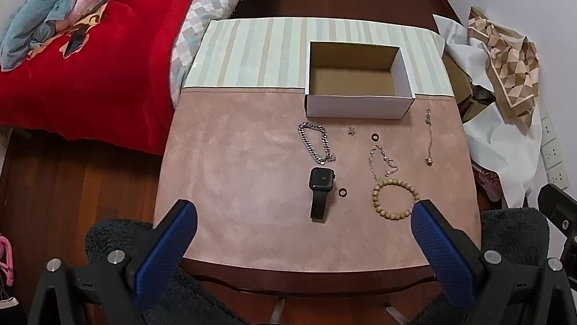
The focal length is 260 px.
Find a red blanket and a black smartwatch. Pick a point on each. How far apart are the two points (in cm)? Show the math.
Red blanket: pixel (99, 83), depth: about 48.4 cm
Black smartwatch: pixel (320, 183), depth: about 36.2 cm
Gap in the image plane: about 55.1 cm
Depth gap = 48.4 - 36.2 = 12.2 cm
Total distance = sqrt(gap in the image plane^2 + depth gap^2) = sqrt(55.1^2 + 12.2^2) = 56.4 cm
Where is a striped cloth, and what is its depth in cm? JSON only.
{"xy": [262, 52], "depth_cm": 54.0}
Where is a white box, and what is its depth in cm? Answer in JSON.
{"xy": [351, 79], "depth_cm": 50.4}
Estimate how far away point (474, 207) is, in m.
0.383
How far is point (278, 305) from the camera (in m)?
0.643
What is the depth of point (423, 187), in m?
0.404
